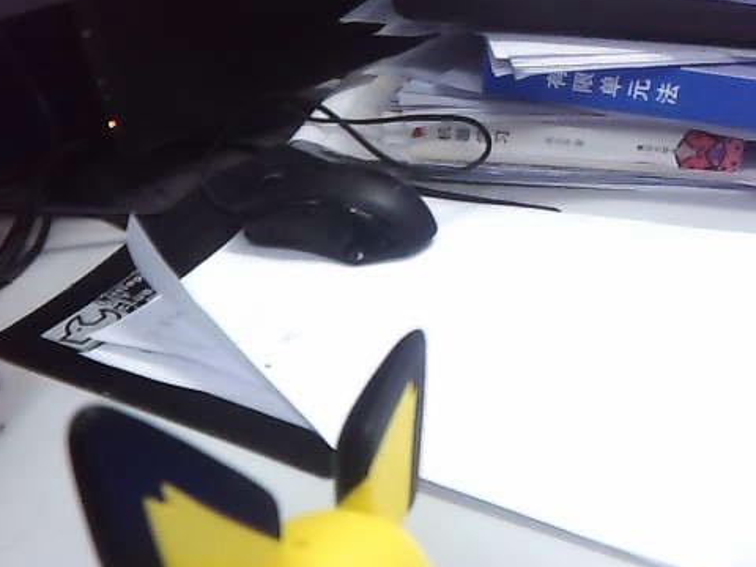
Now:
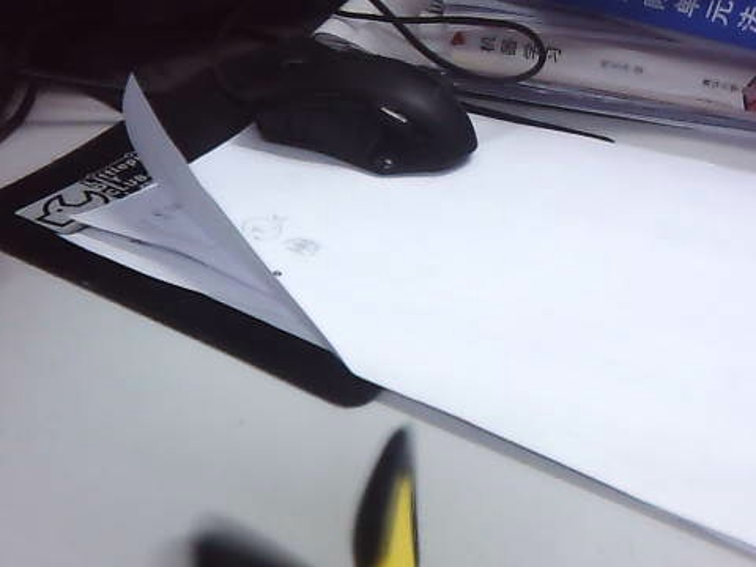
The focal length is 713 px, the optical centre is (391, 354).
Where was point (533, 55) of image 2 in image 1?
[483, 141]
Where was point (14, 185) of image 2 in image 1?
[39, 310]
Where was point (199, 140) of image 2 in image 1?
[193, 254]
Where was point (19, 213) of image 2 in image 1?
[45, 336]
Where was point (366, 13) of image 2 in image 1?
[333, 118]
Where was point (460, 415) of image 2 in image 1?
[425, 475]
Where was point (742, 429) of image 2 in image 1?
[666, 464]
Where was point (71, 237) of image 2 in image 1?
[90, 353]
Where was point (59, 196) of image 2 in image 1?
[78, 316]
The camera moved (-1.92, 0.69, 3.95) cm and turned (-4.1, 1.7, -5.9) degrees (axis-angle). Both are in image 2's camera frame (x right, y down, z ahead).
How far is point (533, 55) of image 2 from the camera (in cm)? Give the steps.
Match in image 1: (483, 141)
Lens distortion: small
Without the rotation = (483, 141) rotated by (4.1, -1.7, 5.9) degrees = (488, 95)
Shift in x = 488 − 533 = -45 px
Pixels from centre = 488 − 391 = 97 px
Depth = (focal length × move right − pixels from centre × move ahead) ÷ shift = (713 × (-1.92) − 97 × 3.95) ÷ (-45) = (-1368.96 − 383.15) ÷ (-45) = -1752.11 ÷ (-45) = 38.9 cm
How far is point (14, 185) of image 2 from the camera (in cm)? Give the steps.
Match in image 1: (39, 310)
Lens distortion: small
Without the rotation = (39, 310) rotated by (4.1, -1.7, 5.9) degrees = (18, 219)
Shift in y = 219 − 185 = 34 px
Pixels from centre = 219 − 354 = -135 px
Depth = (focal length × move down − pixels from centre × move ahead) ÷ shift = (713 × 0.69 − (-135) × 3.95) ÷ 34 = (491.97 − (-533.25)) ÷ 34 = 1025.22 ÷ 34 = 30.2 cm
